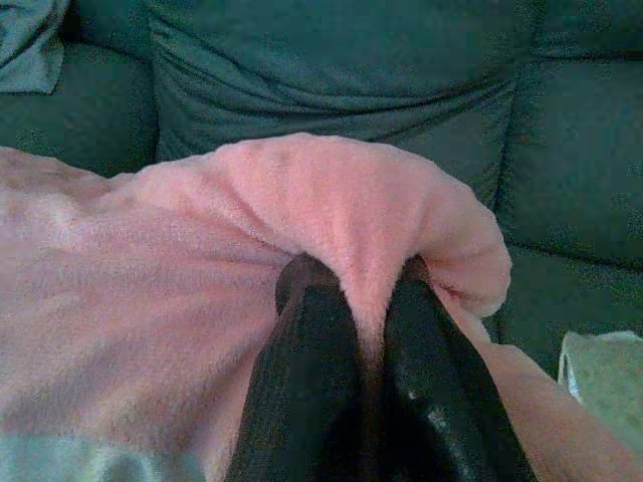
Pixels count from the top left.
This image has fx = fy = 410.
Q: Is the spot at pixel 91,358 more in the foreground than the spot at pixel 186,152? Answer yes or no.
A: Yes
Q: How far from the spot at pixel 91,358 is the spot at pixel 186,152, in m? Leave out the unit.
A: 0.490
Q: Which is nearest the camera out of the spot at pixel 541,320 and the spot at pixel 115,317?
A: spot at pixel 115,317
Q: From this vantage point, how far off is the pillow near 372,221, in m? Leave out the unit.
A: 0.084
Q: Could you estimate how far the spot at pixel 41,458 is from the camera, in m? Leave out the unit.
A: 0.077
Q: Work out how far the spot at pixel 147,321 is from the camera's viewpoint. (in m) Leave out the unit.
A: 0.094
